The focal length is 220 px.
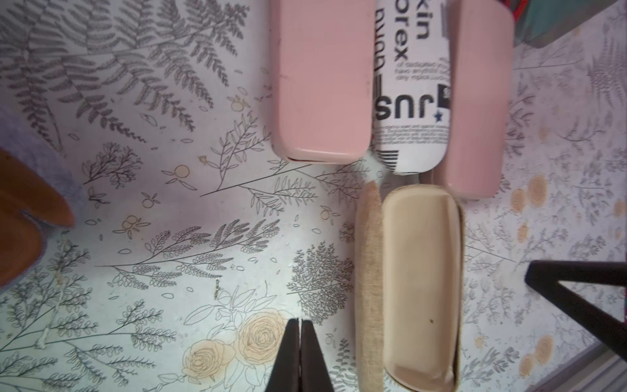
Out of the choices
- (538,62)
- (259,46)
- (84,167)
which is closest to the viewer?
(84,167)

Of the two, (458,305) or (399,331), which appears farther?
(399,331)

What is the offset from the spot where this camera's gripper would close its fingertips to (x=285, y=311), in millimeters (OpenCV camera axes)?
(-17, 30, 77)

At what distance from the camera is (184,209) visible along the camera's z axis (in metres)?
0.146

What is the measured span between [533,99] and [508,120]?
51 mm

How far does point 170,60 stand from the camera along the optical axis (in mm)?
140

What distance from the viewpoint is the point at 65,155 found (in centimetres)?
12.5

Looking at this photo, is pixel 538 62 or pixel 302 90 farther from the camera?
pixel 538 62

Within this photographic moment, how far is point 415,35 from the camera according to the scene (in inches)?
6.25

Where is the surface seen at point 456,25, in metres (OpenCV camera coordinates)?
(0.124, -0.137, 0.182)

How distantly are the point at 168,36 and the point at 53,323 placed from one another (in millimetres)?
175

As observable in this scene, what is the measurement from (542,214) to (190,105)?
40.6 centimetres

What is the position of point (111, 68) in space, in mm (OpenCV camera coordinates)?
(-116, -75, 130)

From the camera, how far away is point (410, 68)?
0.525ft

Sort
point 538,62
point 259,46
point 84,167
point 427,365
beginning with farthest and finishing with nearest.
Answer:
point 538,62 → point 427,365 → point 259,46 → point 84,167

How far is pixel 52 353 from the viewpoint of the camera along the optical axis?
0.416 ft

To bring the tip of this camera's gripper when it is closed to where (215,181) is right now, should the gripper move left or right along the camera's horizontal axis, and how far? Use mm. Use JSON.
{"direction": "left", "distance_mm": 63}

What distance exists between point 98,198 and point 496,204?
360mm

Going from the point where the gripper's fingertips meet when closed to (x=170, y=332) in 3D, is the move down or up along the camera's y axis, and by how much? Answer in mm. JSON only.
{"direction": "down", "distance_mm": 31}

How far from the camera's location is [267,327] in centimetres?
16.8

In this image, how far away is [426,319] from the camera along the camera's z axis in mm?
178

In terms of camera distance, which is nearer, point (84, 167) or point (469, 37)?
point (84, 167)

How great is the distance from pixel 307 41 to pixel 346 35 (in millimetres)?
29

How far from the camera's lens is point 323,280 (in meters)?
0.182

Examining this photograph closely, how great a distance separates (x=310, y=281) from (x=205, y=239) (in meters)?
0.086

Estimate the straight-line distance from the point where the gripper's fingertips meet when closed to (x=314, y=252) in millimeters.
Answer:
84

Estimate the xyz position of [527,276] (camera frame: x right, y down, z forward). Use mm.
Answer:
(166, 52, 165)
